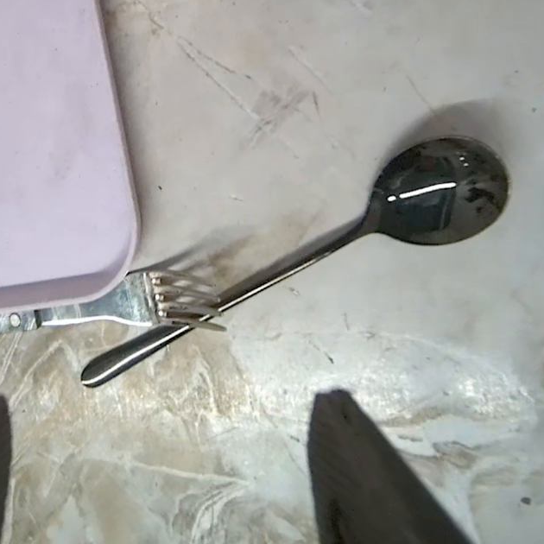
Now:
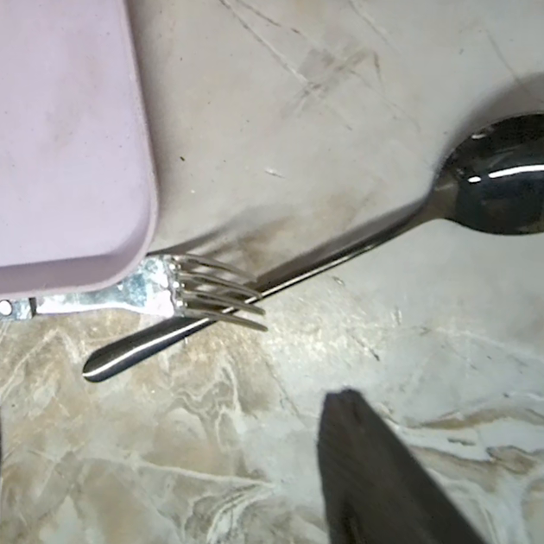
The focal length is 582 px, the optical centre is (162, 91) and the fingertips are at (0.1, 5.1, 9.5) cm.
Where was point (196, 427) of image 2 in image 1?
[179, 429]
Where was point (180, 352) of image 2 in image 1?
[163, 359]
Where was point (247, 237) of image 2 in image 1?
[216, 254]
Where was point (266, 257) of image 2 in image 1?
[232, 272]
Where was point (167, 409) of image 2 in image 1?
[154, 412]
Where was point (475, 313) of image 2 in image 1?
[412, 317]
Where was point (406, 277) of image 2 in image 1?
[351, 286]
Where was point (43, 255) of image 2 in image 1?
[46, 274]
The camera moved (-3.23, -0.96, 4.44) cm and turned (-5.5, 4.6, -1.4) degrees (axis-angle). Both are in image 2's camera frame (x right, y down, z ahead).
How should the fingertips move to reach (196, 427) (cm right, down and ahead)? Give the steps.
Match in image 1: (179, 429)
Lens distortion: small
With the camera's turn undone = (179, 429) rotated by (5.5, -4.6, 1.4) degrees = (125, 358)
Disparity in x = 125 − 196 = -71 px
Pixels from centre = 125 − 162 = -37 px
Depth = (focal length × move right − pixels from centre × move ahead) / disparity = (582 × (-3.23) − (-37) × 4.44) / (-71) = (-1879.86 − (-164.28)) / (-71) = -1715.58 / (-71) = 24.2 cm
Right of the camera ≈ 1.4 cm
Down from the camera ≈ 13.1 cm
From the fingertips = (right, down, depth) − fingertips = (1.4, 13.1, 24.2) − (0.1, 5.1, 9.5) = (1.3, 8.0, 14.7) cm
Between the fingers? no
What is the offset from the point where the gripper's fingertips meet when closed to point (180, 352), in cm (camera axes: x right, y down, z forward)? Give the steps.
Match in image 1: (163, 359)
Lens distortion: small
With the camera's turn undone = (163, 359) rotated by (5.5, -4.6, 1.4) degrees = (111, 294)
Disparity in x = 111 − 180 = -69 px
Pixels from centre = 111 − 162 = -51 px
Depth = (focal length × move right − pixels from centre × move ahead) / disparity = (582 × (-3.23) − (-51) × 4.44) / (-69) = (-1879.86 − (-226.44)) / (-69) = -1653.42 / (-69) = 24.0 cm
Right of the camera ≈ 0.8 cm
Down from the camera ≈ 10.0 cm
From the fingertips = (right, down, depth) − fingertips = (0.8, 10.0, 24.0) − (0.1, 5.1, 9.5) = (0.7, 4.9, 14.5) cm
Between the fingers? no
